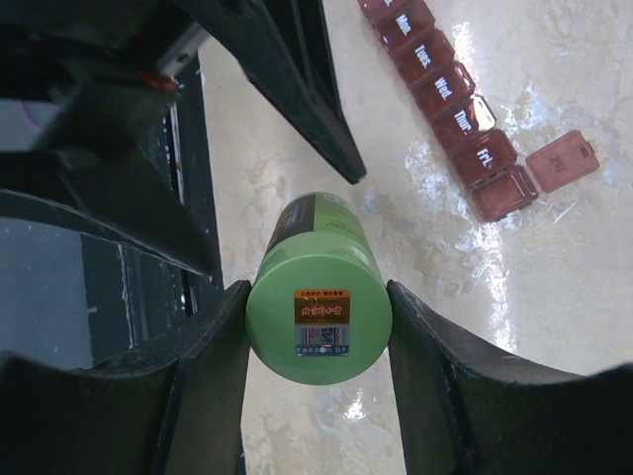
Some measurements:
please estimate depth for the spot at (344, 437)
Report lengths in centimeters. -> 31.9 centimeters
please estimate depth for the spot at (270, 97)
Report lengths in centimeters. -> 12.9 centimeters
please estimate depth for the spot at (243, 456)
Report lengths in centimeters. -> 34.5 centimeters
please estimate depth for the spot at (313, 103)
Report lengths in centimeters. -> 13.5 centimeters
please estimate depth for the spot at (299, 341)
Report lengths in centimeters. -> 13.1 centimeters
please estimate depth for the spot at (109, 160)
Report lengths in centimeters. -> 17.6 centimeters
